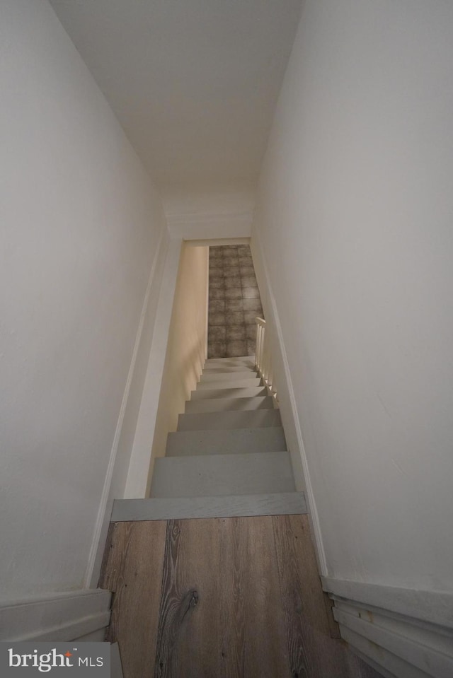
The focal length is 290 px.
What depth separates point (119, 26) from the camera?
1.28 metres

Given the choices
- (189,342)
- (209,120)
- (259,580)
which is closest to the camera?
(259,580)

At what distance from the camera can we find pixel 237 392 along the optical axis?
3.05m

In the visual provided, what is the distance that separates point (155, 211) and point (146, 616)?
2.44 meters

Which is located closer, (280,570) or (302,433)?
(280,570)

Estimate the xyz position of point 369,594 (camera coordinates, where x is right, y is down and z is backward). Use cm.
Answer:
(36, 65, -74)

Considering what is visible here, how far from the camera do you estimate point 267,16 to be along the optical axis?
1.28 meters

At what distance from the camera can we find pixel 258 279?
2.64 metres

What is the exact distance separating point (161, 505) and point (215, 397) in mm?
1715

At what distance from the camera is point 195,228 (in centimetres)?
273

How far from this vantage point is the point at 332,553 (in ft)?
3.40

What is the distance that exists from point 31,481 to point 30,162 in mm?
925

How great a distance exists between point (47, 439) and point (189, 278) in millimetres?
2694

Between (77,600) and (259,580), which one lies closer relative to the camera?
(77,600)

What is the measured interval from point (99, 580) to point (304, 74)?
7.22ft

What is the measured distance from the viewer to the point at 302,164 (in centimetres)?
121

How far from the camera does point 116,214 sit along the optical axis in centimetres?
152

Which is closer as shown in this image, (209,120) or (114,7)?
(114,7)

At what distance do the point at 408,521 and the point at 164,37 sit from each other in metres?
2.02

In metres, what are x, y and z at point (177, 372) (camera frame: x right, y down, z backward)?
(-0.42, 0.29, -2.50)

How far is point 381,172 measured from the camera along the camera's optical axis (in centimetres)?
61

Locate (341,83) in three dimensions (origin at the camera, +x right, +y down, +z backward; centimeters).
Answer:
(32, -71, -81)

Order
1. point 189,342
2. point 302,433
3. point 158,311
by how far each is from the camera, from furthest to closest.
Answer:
point 189,342
point 158,311
point 302,433
